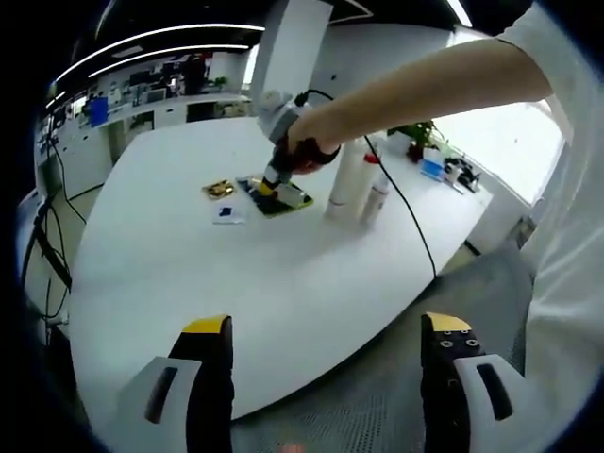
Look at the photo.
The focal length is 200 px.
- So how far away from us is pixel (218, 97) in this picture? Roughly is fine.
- about 191 centimeters
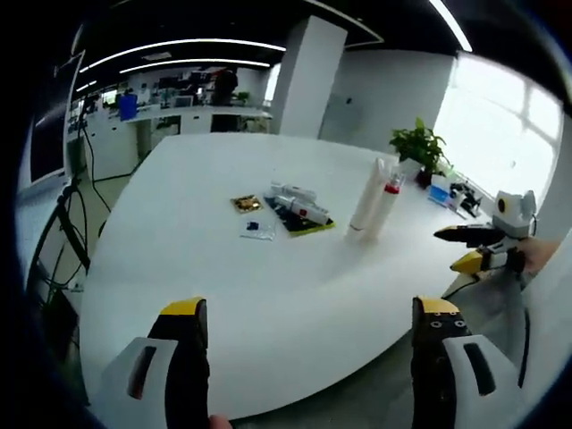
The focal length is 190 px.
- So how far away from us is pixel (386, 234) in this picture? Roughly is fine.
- about 44 centimeters
